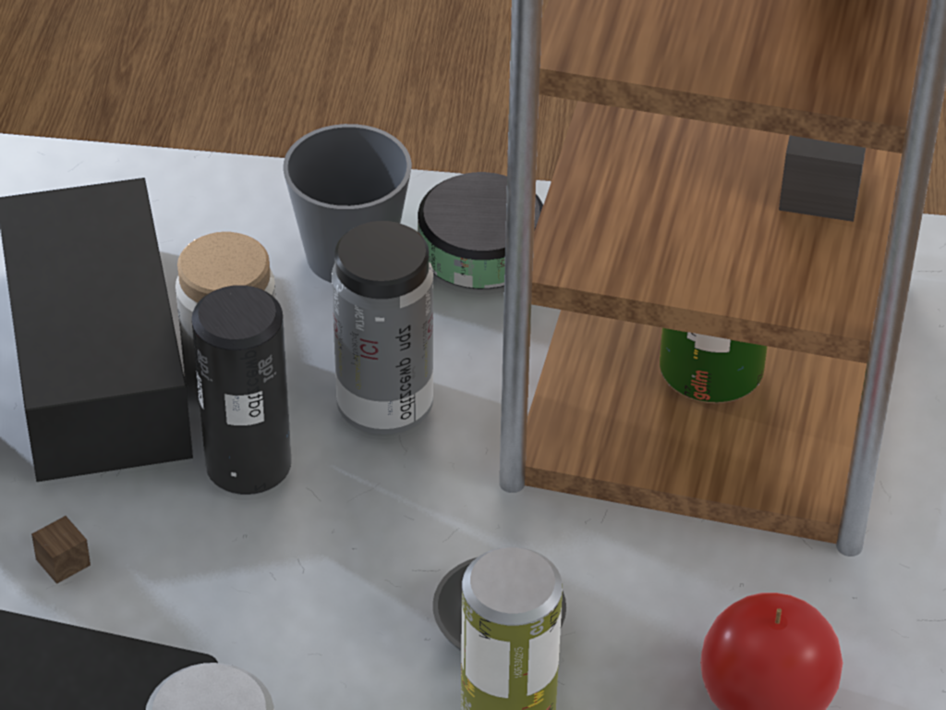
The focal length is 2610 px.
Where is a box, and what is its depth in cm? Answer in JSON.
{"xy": [93, 330], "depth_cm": 160.3}
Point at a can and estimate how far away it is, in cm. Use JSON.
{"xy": [242, 388], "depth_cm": 152.6}
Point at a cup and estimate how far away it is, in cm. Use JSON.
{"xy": [344, 180], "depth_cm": 174.2}
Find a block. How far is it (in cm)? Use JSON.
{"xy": [821, 178], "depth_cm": 150.2}
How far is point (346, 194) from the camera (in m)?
1.749
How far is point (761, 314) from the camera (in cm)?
146.5
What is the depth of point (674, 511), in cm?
158.9
